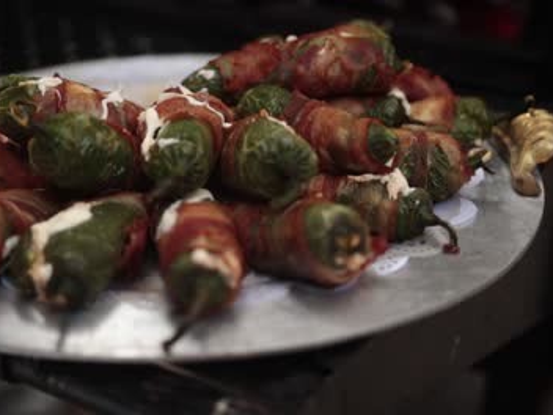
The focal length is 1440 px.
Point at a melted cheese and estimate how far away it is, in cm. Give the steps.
Position in the image: (46, 235)
Edge pixels: (33, 285), (80, 201)
Span in pixels = sqrt((80 - 33)^2 + (285 - 201)^2) = 96 px
Actual span ≈ 4.1 cm
Depth = focal length * actual span / span in pixels = 1440 * 4.1 / 96 = 61.5 cm
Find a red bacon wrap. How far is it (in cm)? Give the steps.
Position in the image: (289, 244)
Edge pixels: (233, 219), (360, 272)
Span in pixels = sqrt((360 - 233)^2 + (272 - 219)^2) = 138 px
Actual span ≈ 6.0 cm
Depth = focal length * actual span / span in pixels = 1440 * 6.0 / 138 = 62.6 cm
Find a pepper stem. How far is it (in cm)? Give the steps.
Position in the image: (189, 319)
Edge pixels: (165, 351), (208, 290)
Span in pixels = sqrt((208 - 165)^2 + (351 - 290)^2) = 75 px
Actual span ≈ 3.0 cm
Depth = focal length * actual span / span in pixels = 1440 * 3.0 / 75 = 57.6 cm
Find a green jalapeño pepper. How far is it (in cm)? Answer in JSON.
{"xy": [51, 101], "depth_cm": 66.6}
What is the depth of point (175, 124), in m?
0.636
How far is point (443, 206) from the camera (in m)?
0.708
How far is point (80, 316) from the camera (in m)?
0.611
